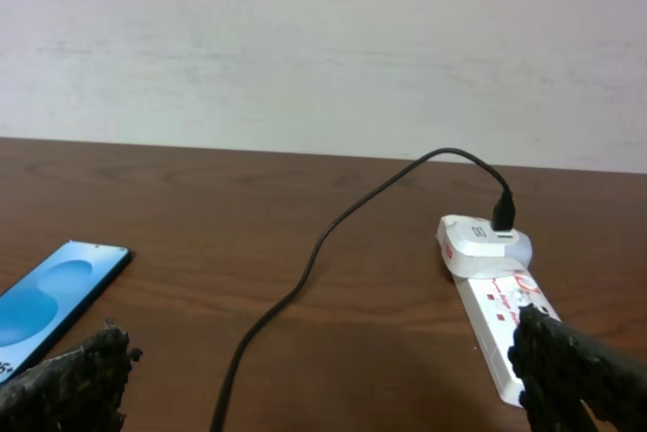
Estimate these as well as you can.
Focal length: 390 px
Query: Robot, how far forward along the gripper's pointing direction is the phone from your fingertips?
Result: 15.1 centimeters
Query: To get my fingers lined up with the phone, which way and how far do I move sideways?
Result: Left: 22.2 centimeters
